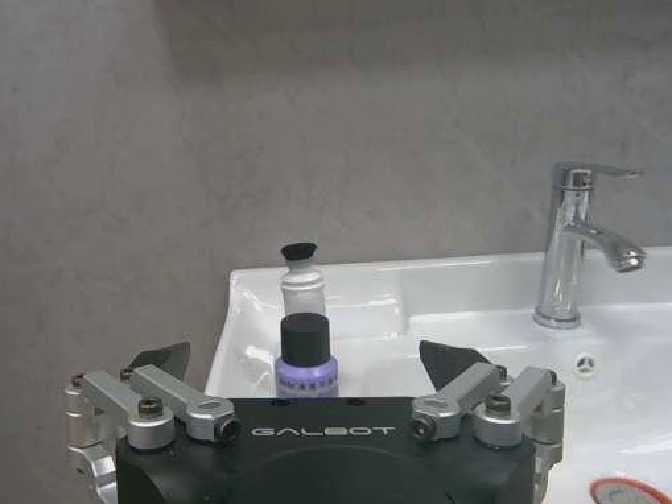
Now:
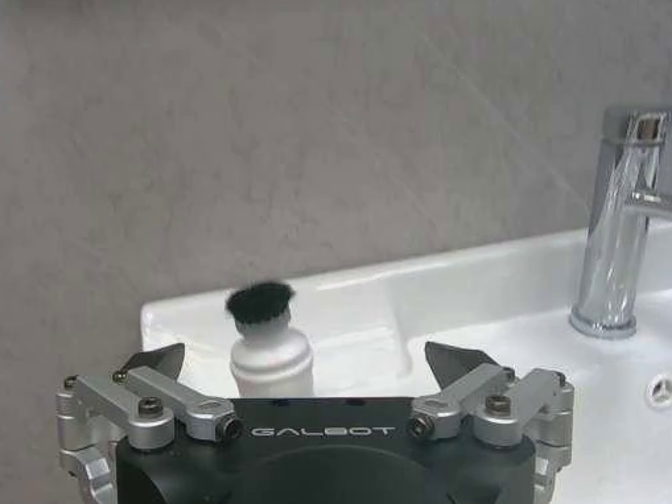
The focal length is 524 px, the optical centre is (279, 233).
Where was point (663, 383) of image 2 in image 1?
[586, 359]
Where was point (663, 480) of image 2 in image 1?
[582, 430]
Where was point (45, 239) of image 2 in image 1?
[175, 221]
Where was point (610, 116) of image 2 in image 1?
[558, 169]
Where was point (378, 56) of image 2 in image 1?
[402, 118]
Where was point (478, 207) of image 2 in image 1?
[471, 227]
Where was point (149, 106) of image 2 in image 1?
[249, 141]
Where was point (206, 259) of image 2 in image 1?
[275, 244]
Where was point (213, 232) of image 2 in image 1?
[281, 227]
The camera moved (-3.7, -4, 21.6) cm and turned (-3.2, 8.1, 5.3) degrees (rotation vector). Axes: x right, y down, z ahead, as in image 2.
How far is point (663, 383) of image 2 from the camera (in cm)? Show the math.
In image 1: (586, 359)
Lens distortion: small
With the camera's turn undone = (586, 359) rotated by (3.2, -8.1, -5.3) degrees = (499, 298)
Disparity in x = 499 - 663 = -164 px
Pixels from centre = 499 - 279 = 220 px
Depth = (focal length · move right - pixels from centre · move ahead) / disparity = (524 · (-3.7) - 220 · 21.6) / (-164) = (-1938.8 - 4752) / (-164) = -6690.8 / (-164) = 40.8 cm
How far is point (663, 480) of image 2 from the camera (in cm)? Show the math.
In image 1: (582, 430)
Lens distortion: small
With the camera's turn undone = (582, 430) rotated by (3.2, -8.1, -5.3) degrees = (500, 362)
Disparity in x = 500 - 663 = -163 px
Pixels from centre = 500 - 279 = 221 px
Depth = (focal length · move right - pixels from centre · move ahead) / disparity = (524 · (-3.7) - 221 · 21.6) / (-163) = (-1938.8 - 4773.6) / (-163) = -6712.4 / (-163) = 41.2 cm
